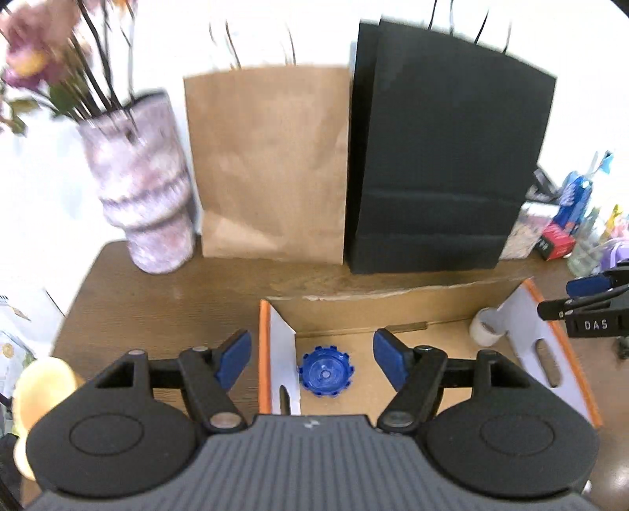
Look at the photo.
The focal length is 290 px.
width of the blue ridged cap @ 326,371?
Roughly 5.7 cm.
